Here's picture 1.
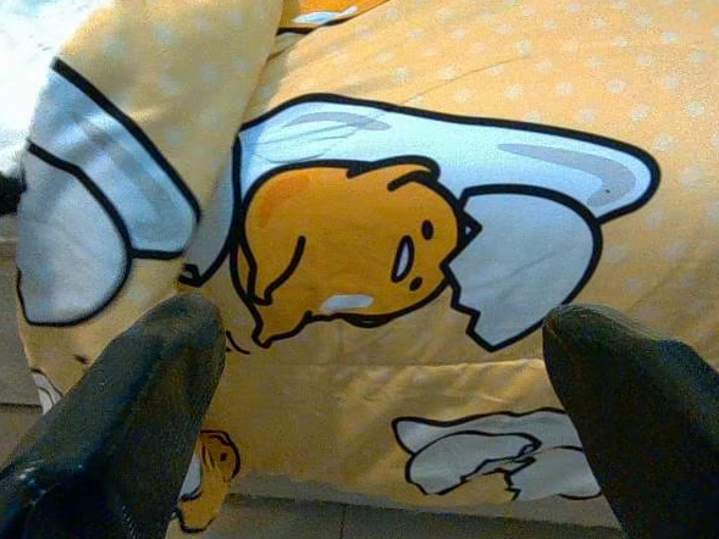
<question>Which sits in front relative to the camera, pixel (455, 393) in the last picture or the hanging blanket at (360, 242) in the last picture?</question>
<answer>the hanging blanket at (360, 242) in the last picture</answer>
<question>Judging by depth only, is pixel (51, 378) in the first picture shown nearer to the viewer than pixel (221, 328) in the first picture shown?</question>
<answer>no</answer>
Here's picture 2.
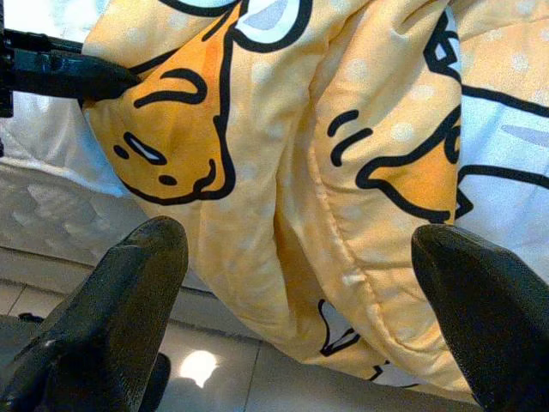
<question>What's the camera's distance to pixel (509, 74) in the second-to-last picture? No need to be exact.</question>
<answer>about 335 mm</answer>
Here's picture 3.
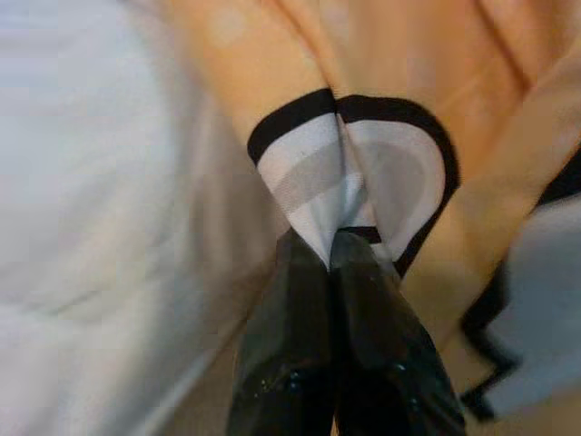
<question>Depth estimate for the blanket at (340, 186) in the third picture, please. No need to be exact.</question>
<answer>about 86 mm</answer>
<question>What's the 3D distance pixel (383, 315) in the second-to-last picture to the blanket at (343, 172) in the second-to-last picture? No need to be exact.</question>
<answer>about 97 mm</answer>
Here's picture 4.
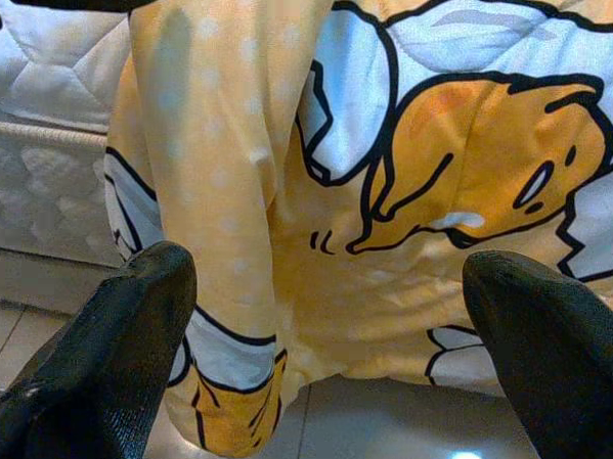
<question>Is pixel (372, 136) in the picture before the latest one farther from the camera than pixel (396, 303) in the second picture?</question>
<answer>no</answer>
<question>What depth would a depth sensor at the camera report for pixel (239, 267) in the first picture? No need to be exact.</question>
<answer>about 331 mm</answer>
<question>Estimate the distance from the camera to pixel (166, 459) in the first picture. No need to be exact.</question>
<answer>about 73 mm</answer>
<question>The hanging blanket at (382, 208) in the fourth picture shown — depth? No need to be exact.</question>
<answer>about 271 mm</answer>
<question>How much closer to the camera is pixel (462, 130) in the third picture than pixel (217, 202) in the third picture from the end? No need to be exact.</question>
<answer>124 mm</answer>
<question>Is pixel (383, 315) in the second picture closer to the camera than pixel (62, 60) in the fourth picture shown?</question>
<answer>yes</answer>
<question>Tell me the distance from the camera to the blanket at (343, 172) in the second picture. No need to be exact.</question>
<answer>about 191 mm</answer>
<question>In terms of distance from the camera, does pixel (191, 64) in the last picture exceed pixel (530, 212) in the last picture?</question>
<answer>no</answer>
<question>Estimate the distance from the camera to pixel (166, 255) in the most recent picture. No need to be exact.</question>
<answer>about 92 mm</answer>
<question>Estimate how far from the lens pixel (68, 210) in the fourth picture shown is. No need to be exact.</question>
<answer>about 399 mm</answer>
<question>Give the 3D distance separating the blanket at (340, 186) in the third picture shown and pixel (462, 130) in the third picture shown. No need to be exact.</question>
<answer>about 36 mm</answer>
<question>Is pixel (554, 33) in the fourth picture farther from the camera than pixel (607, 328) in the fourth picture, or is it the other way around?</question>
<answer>pixel (554, 33) in the fourth picture</answer>
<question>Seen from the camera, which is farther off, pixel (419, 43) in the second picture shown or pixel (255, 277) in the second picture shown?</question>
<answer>pixel (255, 277) in the second picture shown</answer>
